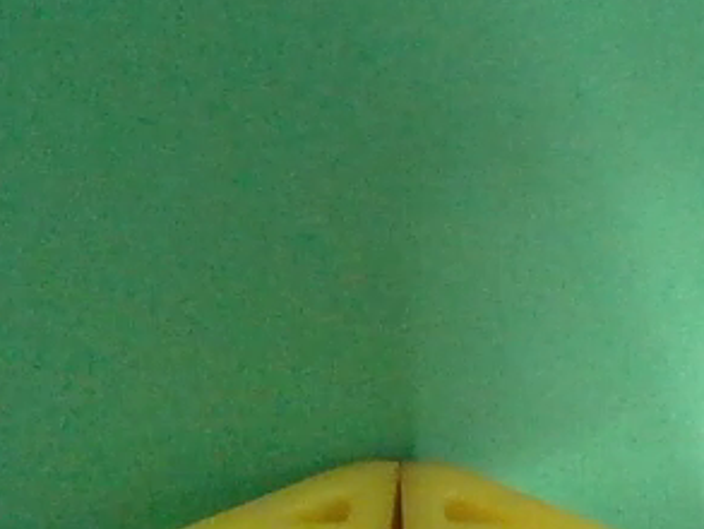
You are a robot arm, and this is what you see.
Which has more distance from the camera: point [592, 241] or point [34, 114]? Format: JSON
Answer: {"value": "point [592, 241]"}
What's the camera's distance to point [419, 220], in m? Format: JSON
Answer: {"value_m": 0.080}
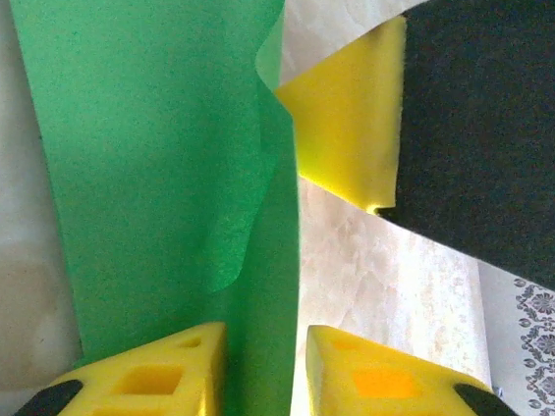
Which has more distance from the camera: point [162, 96] or point [342, 270]? Format: JSON
Answer: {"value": "point [342, 270]"}
What's the camera's distance to point [294, 95], in m? Format: JSON
Answer: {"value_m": 0.084}
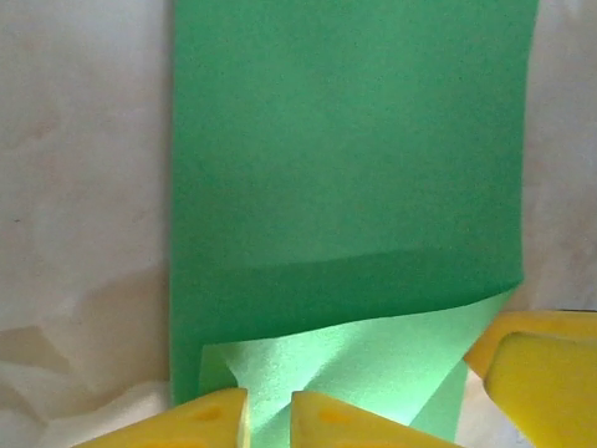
Which has more distance from the camera: point [289, 192] or point [13, 91]? Format: JSON
Answer: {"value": "point [289, 192]"}
What's the camera's distance to point [328, 366], in m? Format: JSON
Answer: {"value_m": 0.112}
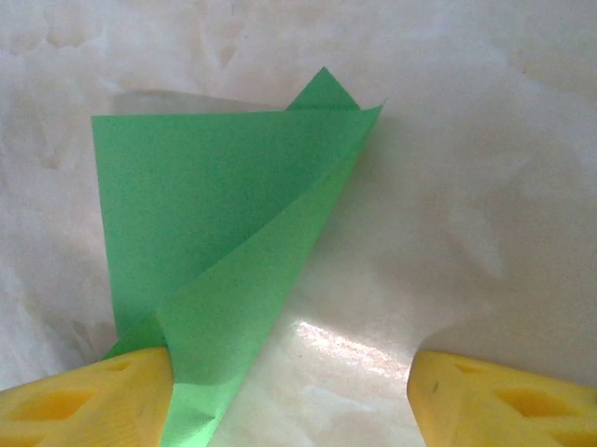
Which has more distance from the camera: point [25, 268] or point [409, 158]? Format: JSON
Answer: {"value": "point [25, 268]"}
What's the camera's distance to point [8, 231], in m? Format: JSON
Answer: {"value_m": 0.165}
